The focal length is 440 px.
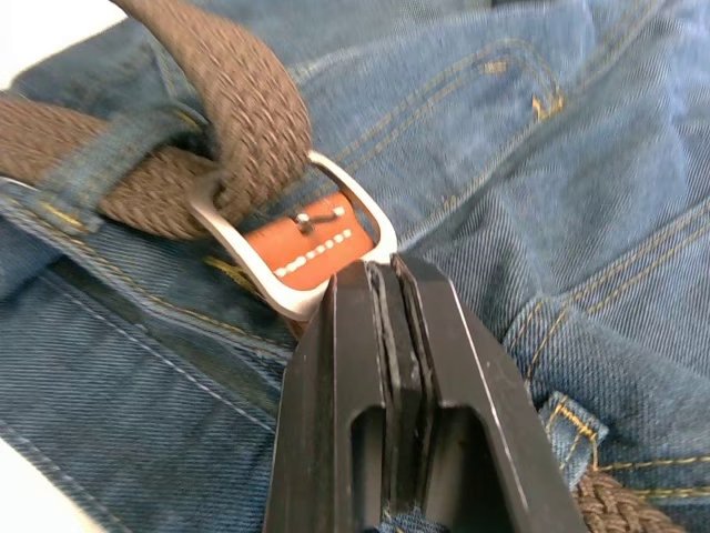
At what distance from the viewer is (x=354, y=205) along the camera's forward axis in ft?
0.387

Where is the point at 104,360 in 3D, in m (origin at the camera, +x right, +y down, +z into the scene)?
(-0.074, 0.029, 0.128)

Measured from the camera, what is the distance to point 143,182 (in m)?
0.115

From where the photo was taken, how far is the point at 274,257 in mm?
104

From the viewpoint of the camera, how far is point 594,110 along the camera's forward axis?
18.1 cm

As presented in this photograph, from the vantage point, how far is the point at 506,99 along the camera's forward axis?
0.583ft

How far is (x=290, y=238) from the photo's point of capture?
0.107m

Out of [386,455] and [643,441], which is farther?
[643,441]

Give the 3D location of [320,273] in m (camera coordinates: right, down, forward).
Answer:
(-0.008, 0.002, 0.104)

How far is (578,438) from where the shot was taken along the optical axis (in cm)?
9.2

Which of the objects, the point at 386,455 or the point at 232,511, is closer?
the point at 386,455

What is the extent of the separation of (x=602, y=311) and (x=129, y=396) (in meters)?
0.142

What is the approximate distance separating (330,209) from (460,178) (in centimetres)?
6.7

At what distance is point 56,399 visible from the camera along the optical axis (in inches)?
4.83

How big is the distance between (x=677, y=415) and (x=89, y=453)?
14.4cm

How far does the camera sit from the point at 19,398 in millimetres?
123

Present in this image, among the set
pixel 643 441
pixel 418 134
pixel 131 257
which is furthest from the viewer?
pixel 418 134

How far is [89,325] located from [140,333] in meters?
0.018

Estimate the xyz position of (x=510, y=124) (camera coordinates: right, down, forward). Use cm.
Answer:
(6.3, -5.6, 17.4)

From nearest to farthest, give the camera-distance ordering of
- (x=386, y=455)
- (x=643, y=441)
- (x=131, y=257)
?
(x=386, y=455) → (x=643, y=441) → (x=131, y=257)

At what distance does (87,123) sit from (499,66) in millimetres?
156

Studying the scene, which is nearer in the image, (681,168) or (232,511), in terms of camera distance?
(232,511)

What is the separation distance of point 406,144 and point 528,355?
9.2 cm
